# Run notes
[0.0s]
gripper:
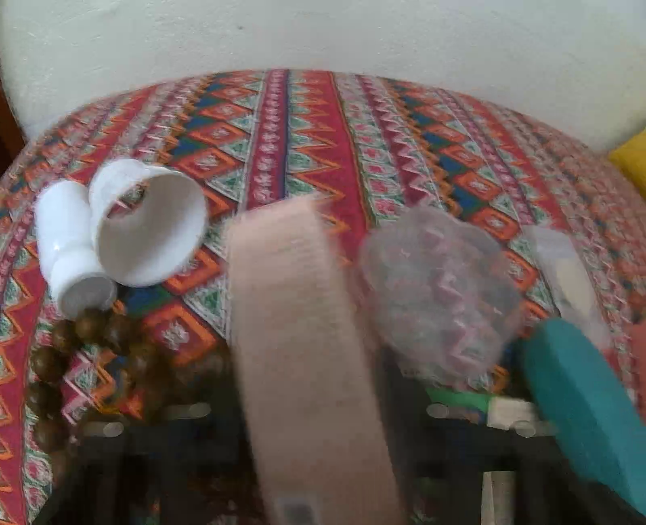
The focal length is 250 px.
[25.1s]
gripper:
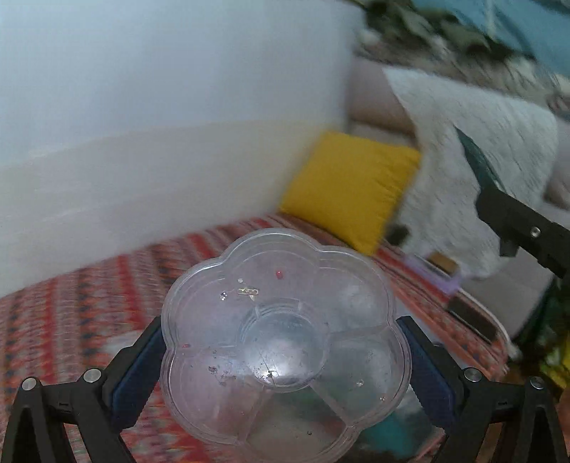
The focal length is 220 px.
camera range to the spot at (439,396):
45 mm
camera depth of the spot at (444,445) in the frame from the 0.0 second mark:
51 mm
